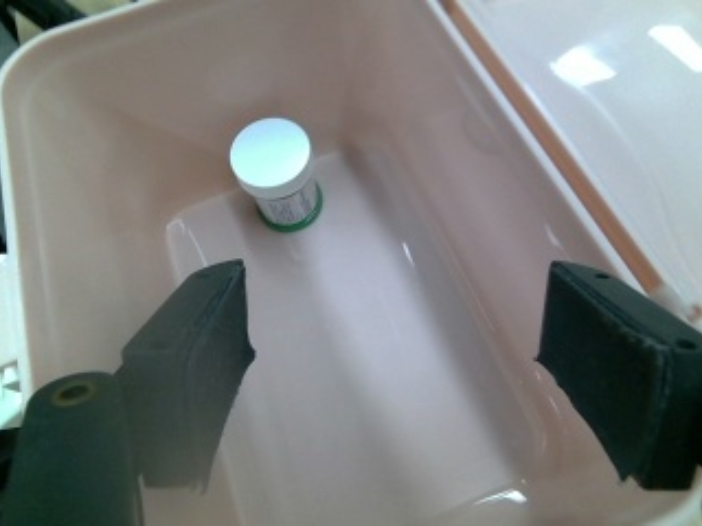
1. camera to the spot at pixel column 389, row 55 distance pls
233 mm
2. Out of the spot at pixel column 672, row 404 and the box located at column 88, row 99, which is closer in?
the spot at pixel column 672, row 404
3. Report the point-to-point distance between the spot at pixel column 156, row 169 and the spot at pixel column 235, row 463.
157 mm
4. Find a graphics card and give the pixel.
no graphics card in view
